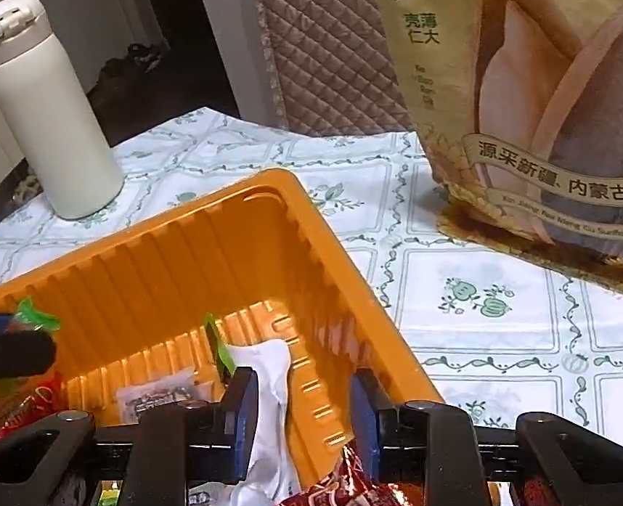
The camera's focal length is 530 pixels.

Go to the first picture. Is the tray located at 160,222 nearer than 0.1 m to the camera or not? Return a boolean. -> false
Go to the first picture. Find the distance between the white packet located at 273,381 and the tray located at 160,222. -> 0.103 m
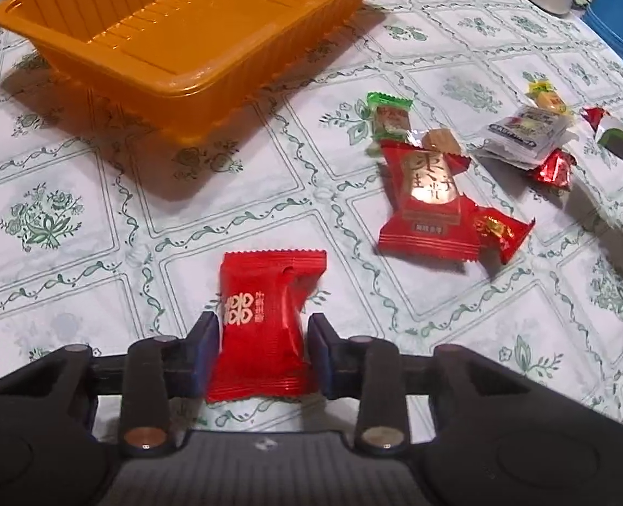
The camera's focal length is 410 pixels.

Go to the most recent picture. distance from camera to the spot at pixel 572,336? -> 0.193 m
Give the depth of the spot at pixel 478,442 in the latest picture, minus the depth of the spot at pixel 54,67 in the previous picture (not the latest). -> -0.300 m
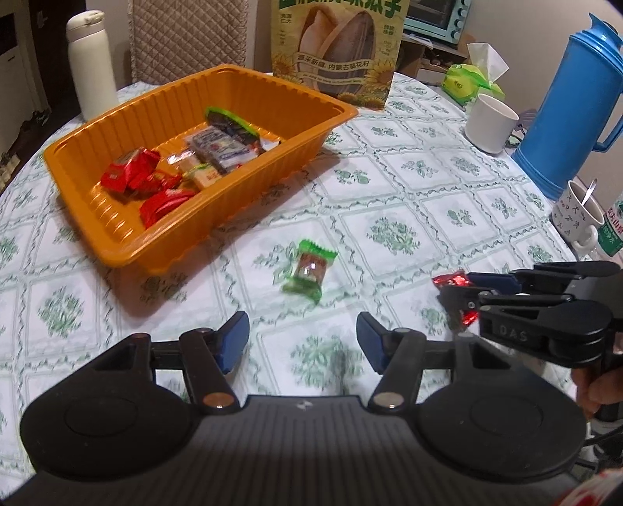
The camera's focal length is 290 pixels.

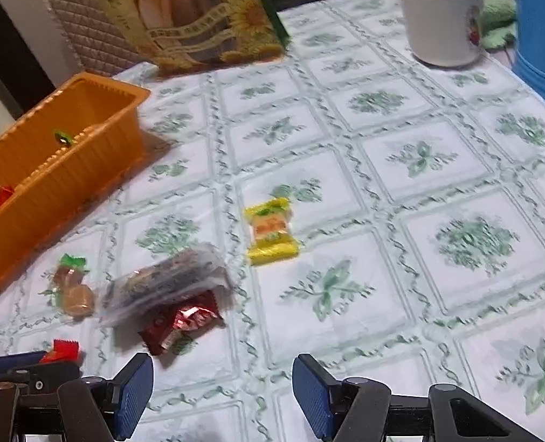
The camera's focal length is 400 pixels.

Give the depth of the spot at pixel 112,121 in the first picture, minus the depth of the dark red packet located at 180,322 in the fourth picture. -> 2.174 m
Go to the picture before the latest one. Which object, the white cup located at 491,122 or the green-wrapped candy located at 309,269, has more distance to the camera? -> the white cup
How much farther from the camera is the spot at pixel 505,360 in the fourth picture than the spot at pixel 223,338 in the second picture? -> 0.026 m
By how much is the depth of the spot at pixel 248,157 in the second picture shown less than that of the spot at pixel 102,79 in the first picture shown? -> 2.354 m
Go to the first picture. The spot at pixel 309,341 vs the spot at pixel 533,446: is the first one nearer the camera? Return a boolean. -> false
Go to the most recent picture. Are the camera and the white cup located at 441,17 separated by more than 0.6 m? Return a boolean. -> false
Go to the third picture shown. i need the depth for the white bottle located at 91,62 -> 0.276 m
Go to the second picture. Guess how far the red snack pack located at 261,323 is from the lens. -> 0.148 m
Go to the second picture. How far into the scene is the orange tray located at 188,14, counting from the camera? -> 0.293 m
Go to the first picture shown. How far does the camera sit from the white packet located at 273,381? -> 0.263 m
